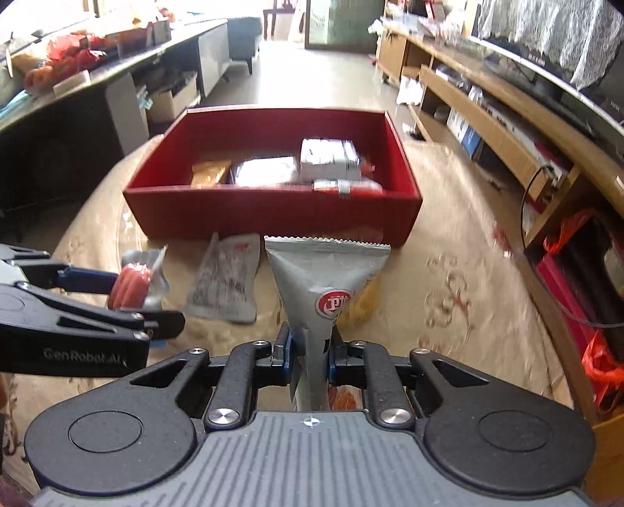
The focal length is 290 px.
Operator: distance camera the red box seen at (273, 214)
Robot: 9.9 in, roughly.
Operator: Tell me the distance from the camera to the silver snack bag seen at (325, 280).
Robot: 4.1 in from the camera.
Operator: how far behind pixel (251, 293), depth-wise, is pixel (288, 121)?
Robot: 3.9 in, approximately.
